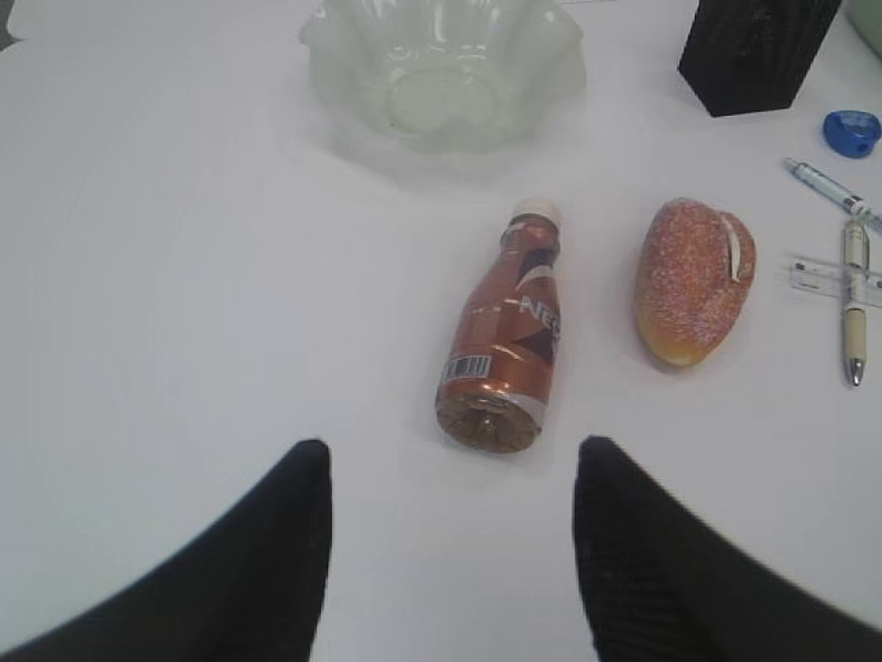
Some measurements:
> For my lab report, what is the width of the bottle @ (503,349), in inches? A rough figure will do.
Approx. 2 inches.
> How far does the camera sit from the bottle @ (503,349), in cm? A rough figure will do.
Approx. 34 centimetres.
